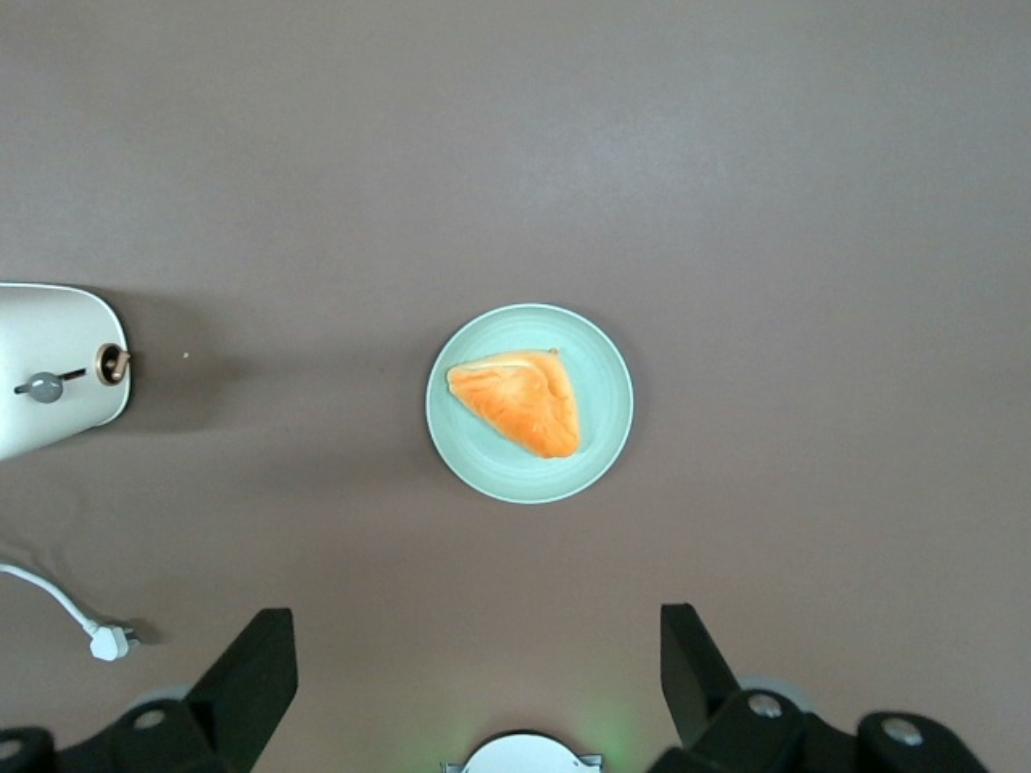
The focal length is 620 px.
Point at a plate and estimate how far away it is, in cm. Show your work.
Pixel: (500, 467)
Endpoints: (427, 404), (632, 404)
Size in the image = 632 - 427 = 205 px
Physical size ≈ 19.8 cm
Depth = focal length × physical size / size in the image = 620 × 19.8 / 205 = 59.9 cm
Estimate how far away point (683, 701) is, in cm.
11.9
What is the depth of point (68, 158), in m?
0.57
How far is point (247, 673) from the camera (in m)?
0.11
